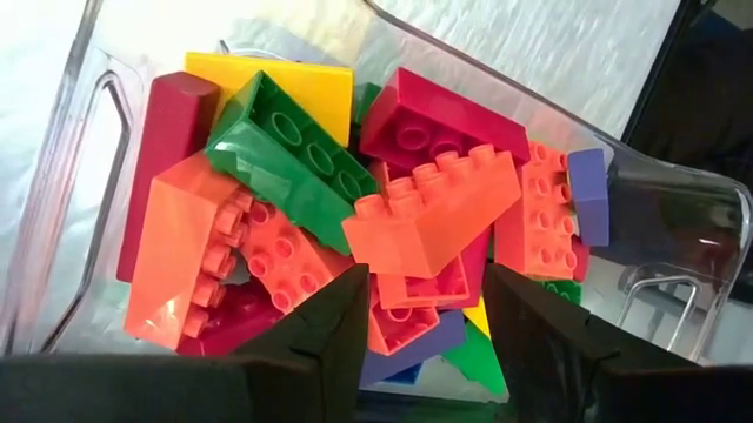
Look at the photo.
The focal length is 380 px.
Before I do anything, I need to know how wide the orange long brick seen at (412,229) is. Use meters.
0.035 meters

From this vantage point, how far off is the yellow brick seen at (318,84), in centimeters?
14.3 centimeters

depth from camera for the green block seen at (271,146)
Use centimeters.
11.4 centimeters

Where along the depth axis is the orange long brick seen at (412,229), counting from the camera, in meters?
0.117 meters

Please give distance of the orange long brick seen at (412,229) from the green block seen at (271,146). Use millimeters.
49 millimeters

